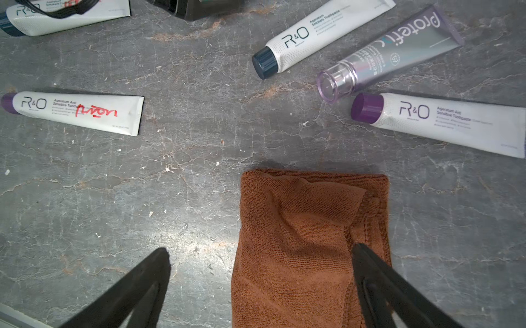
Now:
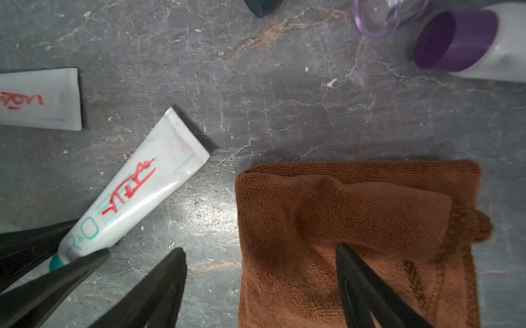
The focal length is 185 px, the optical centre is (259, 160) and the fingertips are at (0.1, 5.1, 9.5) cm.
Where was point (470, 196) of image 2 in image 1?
[383, 195]
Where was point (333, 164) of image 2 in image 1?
[304, 172]
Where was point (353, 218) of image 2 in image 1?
[311, 198]
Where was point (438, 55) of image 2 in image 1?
[358, 113]
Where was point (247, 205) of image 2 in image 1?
[248, 188]
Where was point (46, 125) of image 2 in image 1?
[115, 130]
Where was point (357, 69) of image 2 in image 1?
[320, 117]
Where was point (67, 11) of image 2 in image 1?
[146, 64]
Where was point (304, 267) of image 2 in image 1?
[281, 231]
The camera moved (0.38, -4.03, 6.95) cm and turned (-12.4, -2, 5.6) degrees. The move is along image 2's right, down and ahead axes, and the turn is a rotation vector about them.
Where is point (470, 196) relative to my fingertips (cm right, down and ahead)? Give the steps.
Same point in image 1: (383, 195)
Lens distortion: small
Without the rotation = (383, 195) rotated by (12.4, 2, -5.6) degrees = (392, 142)
Parallax in x = 392 − 470 = -78 px
Pixels from centre = 392 − 259 = 133 px
Depth = (focal length × move right − pixels from centre × move ahead) ÷ parallax = (185 × 0.38 − 133 × 6.95) ÷ (-78) = (70.3 − 924.35) ÷ (-78) = -854.05 ÷ (-78) = 10.9 cm
Right of the camera ≈ 12.6 cm
Down from the camera ≈ 2.0 cm
Offset = (right, down, depth) − fingertips = (12.6, 2.0, 10.9) − (0.1, 5.1, 9.5) = (12.5, -3.1, 1.4) cm
Between the fingers? no
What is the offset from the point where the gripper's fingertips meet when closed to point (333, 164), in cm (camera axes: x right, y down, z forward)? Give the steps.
Same point in image 1: (304, 172)
Lens distortion: small
Without the rotation = (304, 172) rotated by (12.4, 2, -5.6) degrees = (311, 127)
Parallax in y = 127 − 164 = -37 px
Pixels from centre = 127 − 160 = -33 px
Depth = (focal length × move down − pixels from centre × move ahead) ÷ parallax = (185 × (-4.03) − (-33) × 6.95) ÷ (-37) = (-745.55 − (-229.35)) ÷ (-37) = -516.2 ÷ (-37) = 14.0 cm
Right of the camera = (x − centre x) × depth ÷ focal length = (333 − 259) × 14.0 ÷ 185 = 5.6 cm
Down from the camera = (y − centre y) × depth ÷ focal length = (164 − 160) × 14.0 ÷ 185 = 0.3 cm
Offset = (right, down, depth) − fingertips = (5.6, 0.3, 14.0) − (0.1, 5.1, 9.5) = (5.5, -4.8, 4.5) cm
Between the fingers? no
